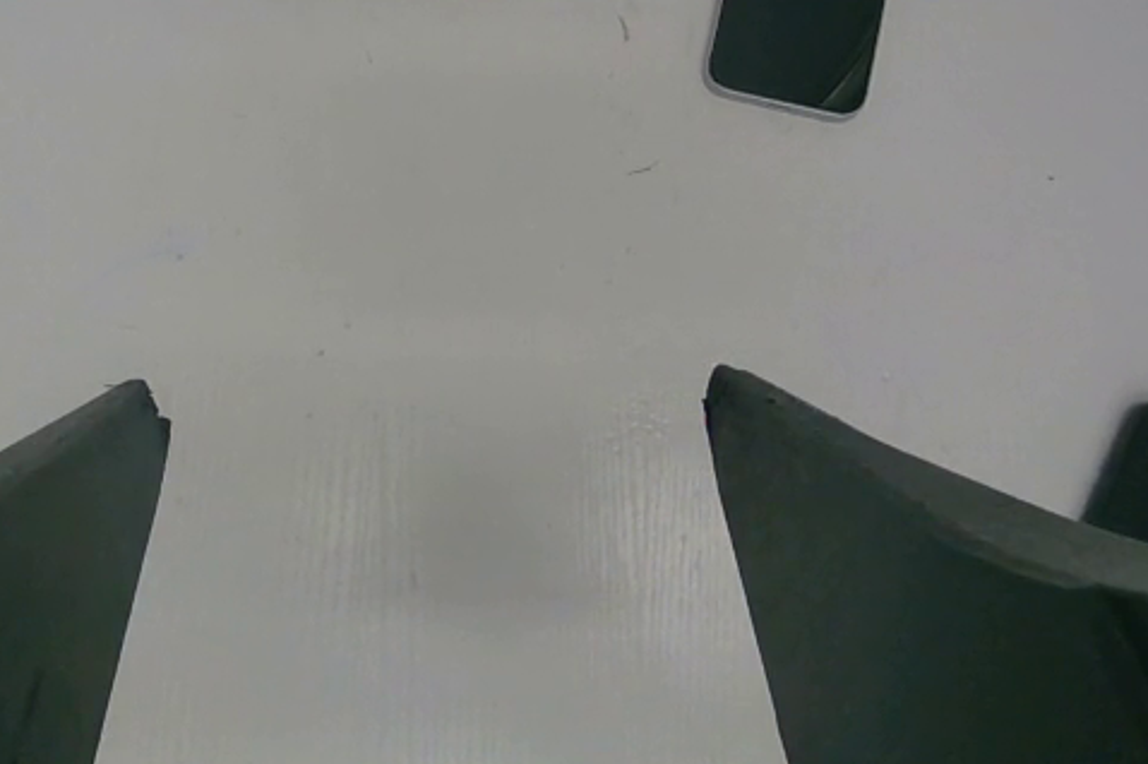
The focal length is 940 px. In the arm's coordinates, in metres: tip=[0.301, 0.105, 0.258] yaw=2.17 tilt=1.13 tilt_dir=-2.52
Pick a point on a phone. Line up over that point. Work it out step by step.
Phone: pixel (800, 20)
Going straight down, the gripper lands at: (479, 473)
Offset right in the image ≈ 0.147 m
Offset up in the image ≈ 0.195 m
Image right, in the arm's axes = (cos(yaw), sin(yaw)) = (cos(2.17), sin(2.17)) = (-0.564, 0.826)
Image up, in the arm's axes = (-sin(yaw), cos(yaw)) = (-0.826, -0.564)
Move = offset right × image right + offset up × image up = 0.147 × (-0.564, 0.826) + 0.195 × (-0.826, -0.564) = (-0.244, 0.011) m
Goal = tip + move = (0.301, 0.105) + (-0.244, 0.011) = (0.057, 0.116) m
Length of the move = √((-0.244)² + 0.011²) = 0.244 m
Already lined up (within 0.02 m)? 0.244 ≥ 0.02, so no
